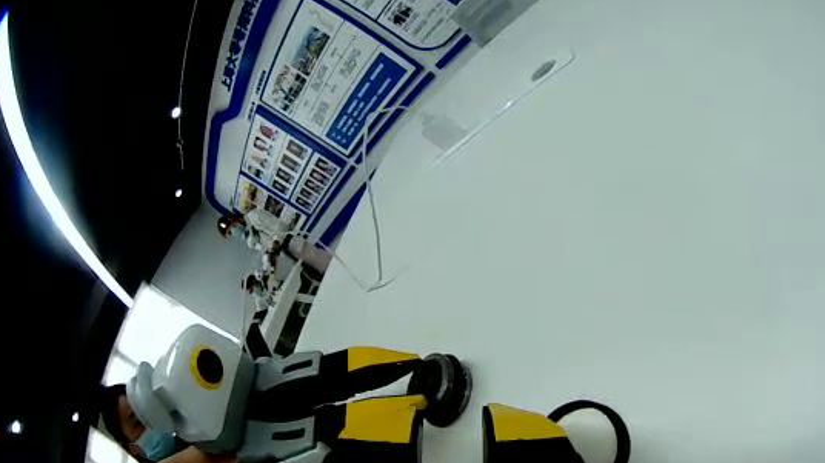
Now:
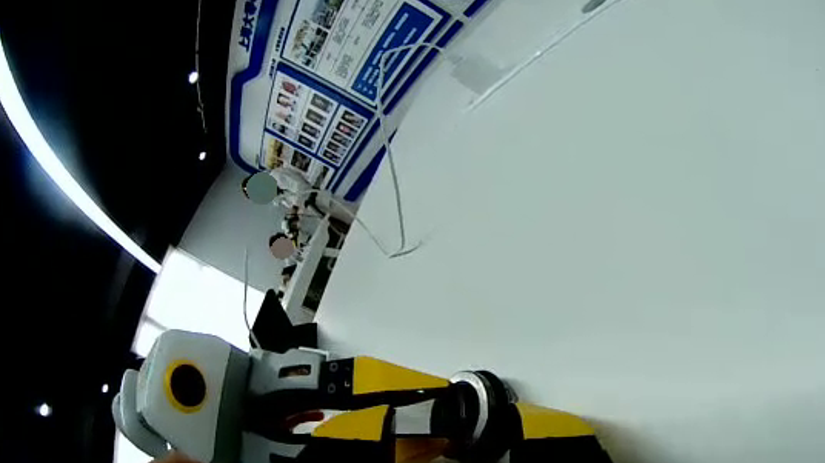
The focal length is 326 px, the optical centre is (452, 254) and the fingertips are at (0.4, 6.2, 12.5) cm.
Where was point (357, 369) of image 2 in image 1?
[351, 356]
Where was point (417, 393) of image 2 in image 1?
[397, 365]
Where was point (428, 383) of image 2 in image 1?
[405, 358]
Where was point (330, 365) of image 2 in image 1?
[328, 357]
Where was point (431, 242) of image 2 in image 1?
[405, 276]
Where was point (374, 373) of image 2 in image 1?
[365, 355]
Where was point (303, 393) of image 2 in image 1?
[306, 380]
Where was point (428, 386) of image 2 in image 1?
[405, 359]
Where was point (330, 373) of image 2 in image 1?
[328, 362]
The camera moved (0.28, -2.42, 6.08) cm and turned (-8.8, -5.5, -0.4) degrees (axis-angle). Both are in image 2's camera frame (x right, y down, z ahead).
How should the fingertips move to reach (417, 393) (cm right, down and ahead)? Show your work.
In image 1: (397, 365)
Lens distortion: small
Corrected for the turn = (397, 365) rotated by (8.8, 5.5, 0.4) degrees = (430, 310)
Disparity in y = 310 - 393 = -83 px
Pixels from centre = 310 - 254 = 56 px
Depth = (focal length * move down - pixels from centre * move ahead) / disparity = (326 * (-2.42) - 56 * 6.08) / (-83) = (-788.92 - 340.48) / (-83) = -1129.4 / (-83) = 13.6 cm
Right of the camera ≈ -1.5 cm
Down from the camera ≈ 6.2 cm
From the fingertips = (right, down, depth) - fingertips = (-1.5, 6.2, 13.6) - (0.4, 6.2, 12.5) = (-1.9, 0.0, 1.1) cm
If I closed now, would that point be between the fingertips? maybe
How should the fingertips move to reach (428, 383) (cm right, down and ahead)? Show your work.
In image 1: (405, 358)
Lens distortion: small
Corrected for the turn = (405, 358) rotated by (8.8, 5.5, 0.4) degrees = (437, 304)
Disparity in y = 304 - 383 = -79 px
Pixels from centre = 304 - 254 = 50 px
Depth = (focal length * move down - pixels from centre * move ahead) / disparity = (326 * (-2.42) - 50 * 6.08) / (-79) = (-788.92 - 304) / (-79) = -1092.92 / (-79) = 13.8 cm
Right of the camera ≈ -1.1 cm
Down from the camera ≈ 5.8 cm
From the fingertips = (right, down, depth) - fingertips = (-1.1, 5.8, 13.8) - (0.4, 6.2, 12.5) = (-1.5, -0.4, 1.3) cm
If I closed now, would that point be between the fingertips? maybe
